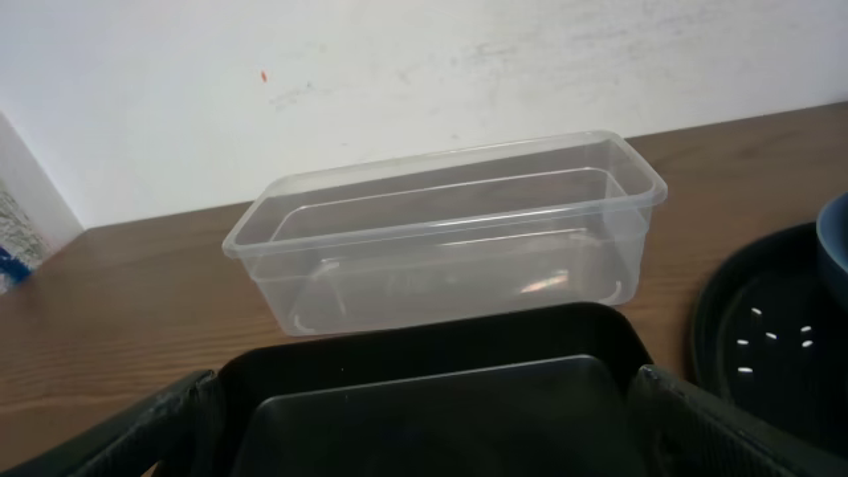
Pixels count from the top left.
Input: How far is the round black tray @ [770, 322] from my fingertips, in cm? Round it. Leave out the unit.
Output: 30
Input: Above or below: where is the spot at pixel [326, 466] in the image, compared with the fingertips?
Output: below
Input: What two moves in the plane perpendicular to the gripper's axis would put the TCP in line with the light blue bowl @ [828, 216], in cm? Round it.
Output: right 27, down 4
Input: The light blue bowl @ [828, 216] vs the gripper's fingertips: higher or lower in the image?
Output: higher
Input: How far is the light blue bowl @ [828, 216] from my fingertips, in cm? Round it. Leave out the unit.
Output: 34
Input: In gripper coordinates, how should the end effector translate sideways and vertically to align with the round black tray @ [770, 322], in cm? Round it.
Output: right 23, down 10
